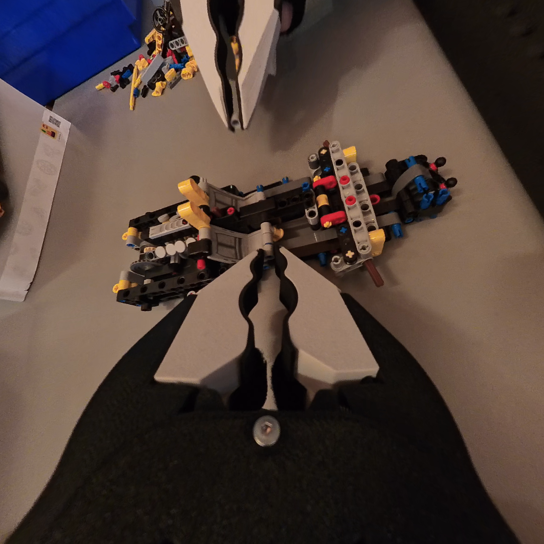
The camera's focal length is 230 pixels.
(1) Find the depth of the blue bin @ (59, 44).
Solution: About 12.6 in
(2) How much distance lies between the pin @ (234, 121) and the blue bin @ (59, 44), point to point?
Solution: About 14.7 in
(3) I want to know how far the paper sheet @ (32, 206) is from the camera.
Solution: About 10.6 in
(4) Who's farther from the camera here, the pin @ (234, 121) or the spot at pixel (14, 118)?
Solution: The spot at pixel (14, 118)
